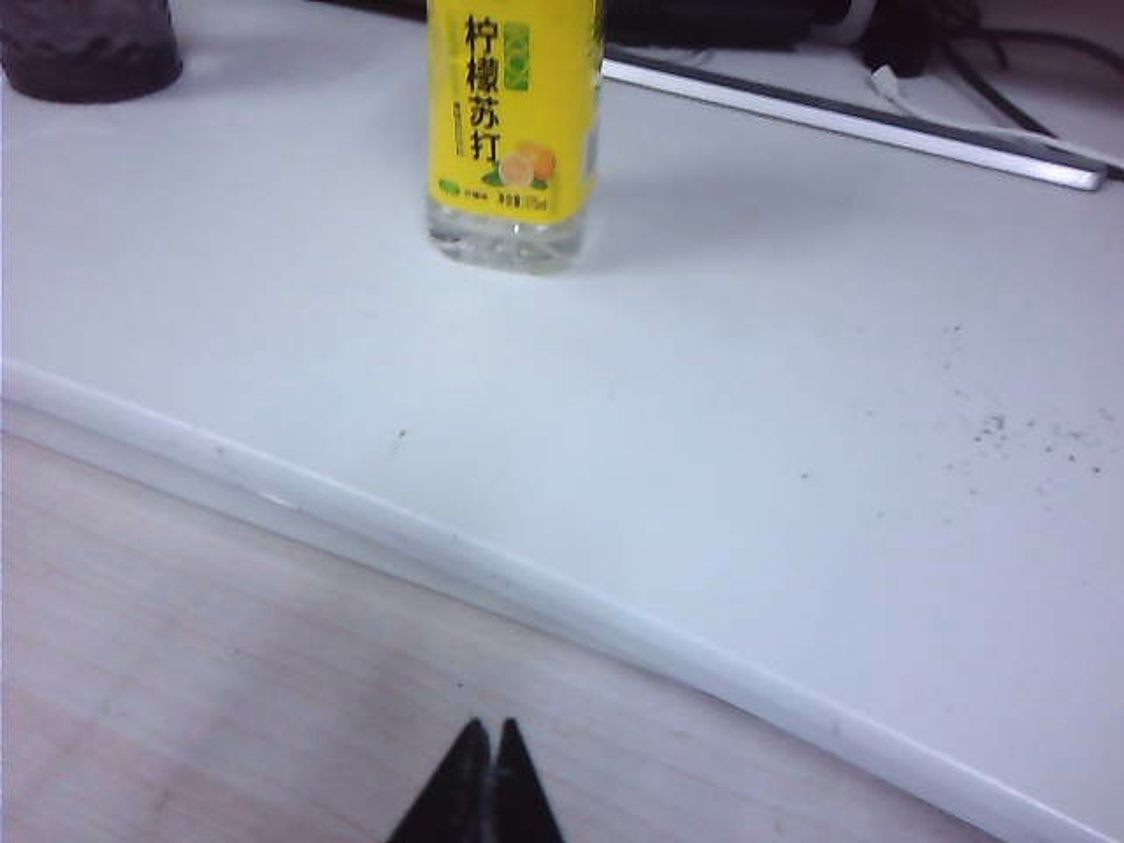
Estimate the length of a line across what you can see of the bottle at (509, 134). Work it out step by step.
Actual span ≈ 5.3 cm
Endpoints: (431, 134), (596, 136)
Span in pixels = √((596 - 431)² + (136 - 134)²) = 165 px
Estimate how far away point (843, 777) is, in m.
0.17
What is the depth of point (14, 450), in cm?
22.2
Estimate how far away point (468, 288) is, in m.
0.27
